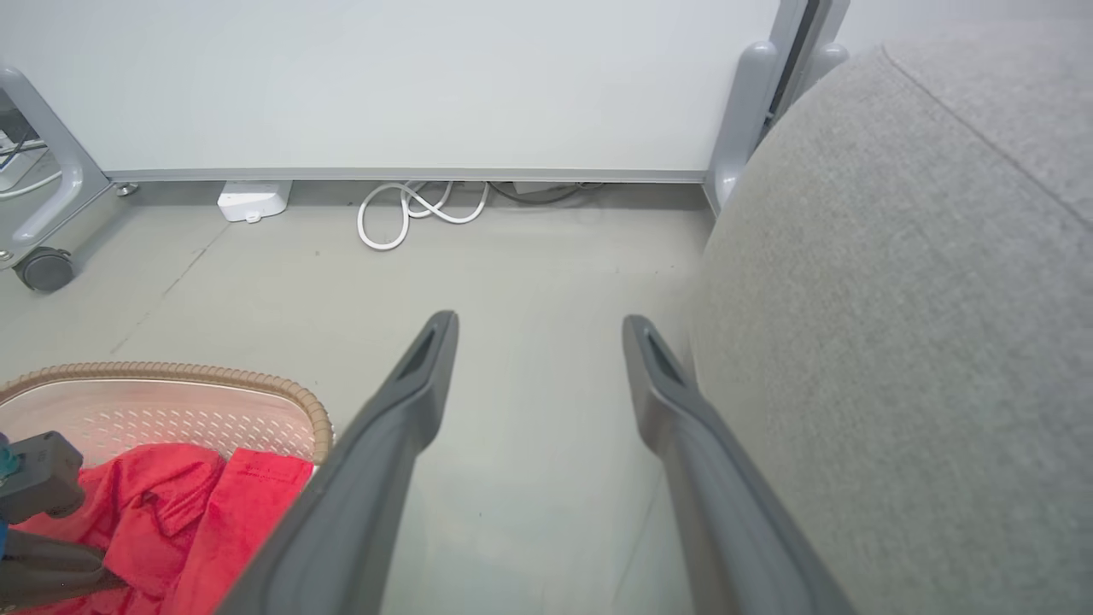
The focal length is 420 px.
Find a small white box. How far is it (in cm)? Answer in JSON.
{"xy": [251, 200], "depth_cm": 64.2}
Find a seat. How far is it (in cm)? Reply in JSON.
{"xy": [896, 299], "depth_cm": 13.7}
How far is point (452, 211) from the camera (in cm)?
65.1
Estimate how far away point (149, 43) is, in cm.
47.5
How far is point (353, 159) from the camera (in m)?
0.587
